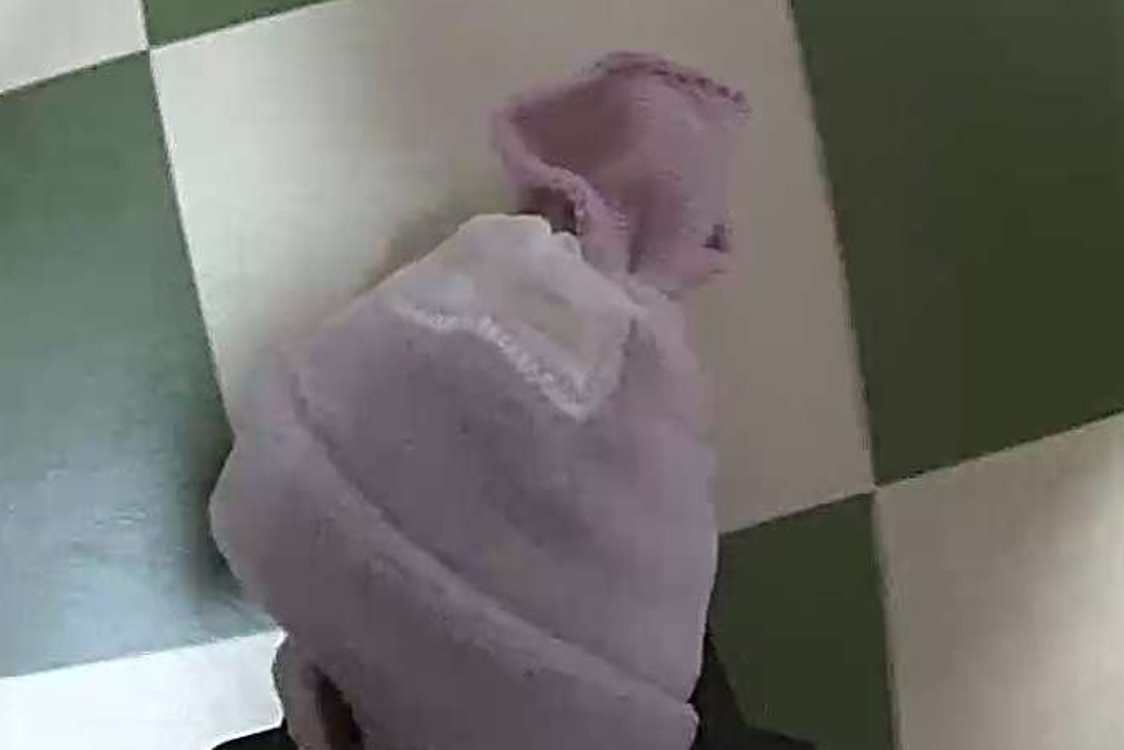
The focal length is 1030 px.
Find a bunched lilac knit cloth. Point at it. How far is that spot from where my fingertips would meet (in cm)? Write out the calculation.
Where the fingertips would meet: pixel (499, 652), depth ≈ 13.1 cm
Bunched lilac knit cloth: pixel (497, 565), depth ≈ 9.0 cm
Forward = object depth - fingertip depth = 9.0 - 13.1 = -4.1 cm
Right of the fingertips ≈ 0.0 cm
Down from the fingertips ≈ -1.9 cm
Straight-line distance = √(forward² + right² + down²) = √((-4.1)² + 0.0² + (-1.9)²) = 4.5 cm
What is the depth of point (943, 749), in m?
0.127
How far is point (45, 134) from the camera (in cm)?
10.9
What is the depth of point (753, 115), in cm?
11.4
